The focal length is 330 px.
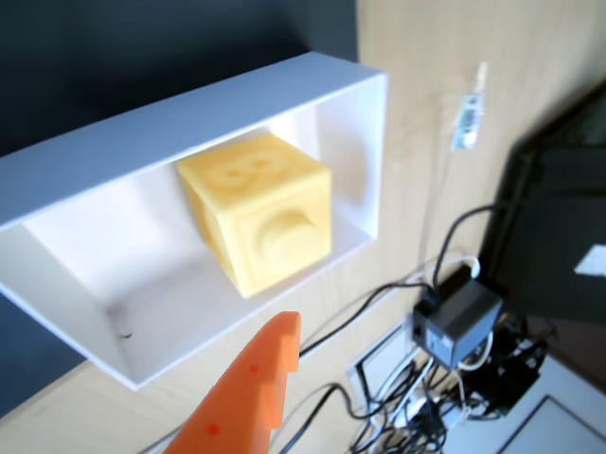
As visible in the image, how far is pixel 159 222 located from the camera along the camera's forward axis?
163mm

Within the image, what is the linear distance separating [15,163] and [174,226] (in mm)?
69

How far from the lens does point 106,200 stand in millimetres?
144

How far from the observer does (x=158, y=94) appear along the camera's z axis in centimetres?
13.6

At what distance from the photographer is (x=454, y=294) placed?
413 mm

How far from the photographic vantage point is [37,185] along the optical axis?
0.326 feet

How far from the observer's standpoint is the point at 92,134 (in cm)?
12.0

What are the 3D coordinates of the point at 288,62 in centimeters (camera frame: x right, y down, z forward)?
(-0.6, -7.8, 15.2)

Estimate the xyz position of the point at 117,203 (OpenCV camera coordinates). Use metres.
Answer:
(-0.082, -0.012, 0.147)

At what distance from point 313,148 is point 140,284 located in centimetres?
11.9

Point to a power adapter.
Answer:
(456, 322)

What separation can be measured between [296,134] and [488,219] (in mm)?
322

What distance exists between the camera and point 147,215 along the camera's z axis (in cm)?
15.8

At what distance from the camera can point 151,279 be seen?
177 millimetres

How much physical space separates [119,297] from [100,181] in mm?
96
